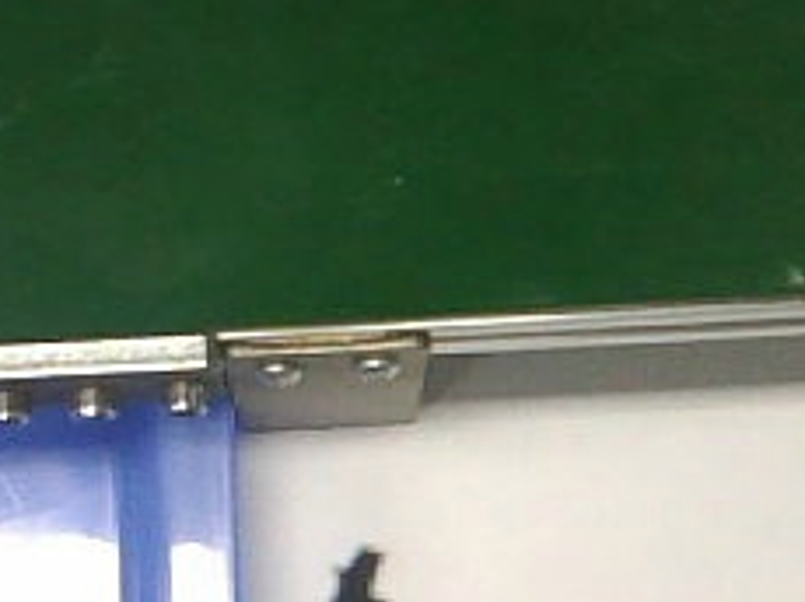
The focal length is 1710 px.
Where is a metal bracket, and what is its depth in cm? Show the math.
Location: (285, 376)
Endpoints: (229, 381), (421, 381)
Size in the image = 421 − 229 = 192 px
True size ≈ 3.2 cm
Depth = focal length × true size ÷ size in the image = 1710 × 3.2 ÷ 192 = 28.5 cm
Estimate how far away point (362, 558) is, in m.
0.323
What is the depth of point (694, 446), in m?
0.327
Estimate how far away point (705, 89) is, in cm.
27.5
